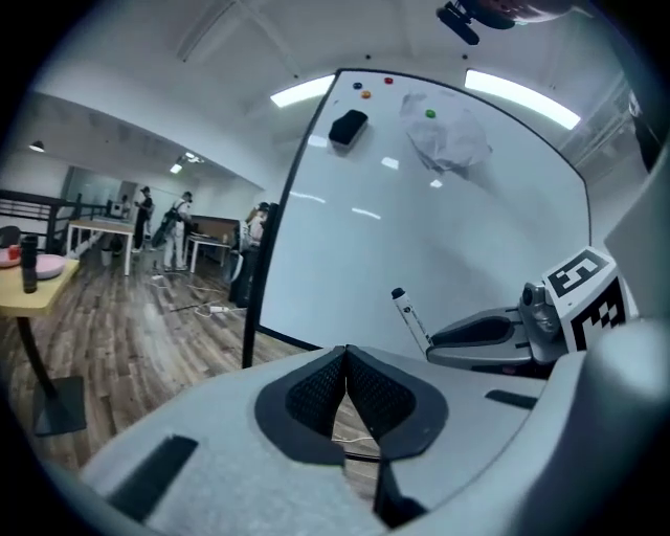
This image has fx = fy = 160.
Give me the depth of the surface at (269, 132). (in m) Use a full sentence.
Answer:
From the lens, the surface at (269, 132) is about 2.443 m away.
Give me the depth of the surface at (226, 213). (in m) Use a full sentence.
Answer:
From the lens, the surface at (226, 213) is about 3.098 m away.
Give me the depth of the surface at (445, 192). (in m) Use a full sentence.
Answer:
From the lens, the surface at (445, 192) is about 0.305 m away.
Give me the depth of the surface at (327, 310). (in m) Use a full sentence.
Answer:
From the lens, the surface at (327, 310) is about 0.349 m away.
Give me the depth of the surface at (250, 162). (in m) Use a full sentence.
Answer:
From the lens, the surface at (250, 162) is about 2.453 m away.
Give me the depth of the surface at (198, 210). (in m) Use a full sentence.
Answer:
From the lens, the surface at (198, 210) is about 2.884 m away.
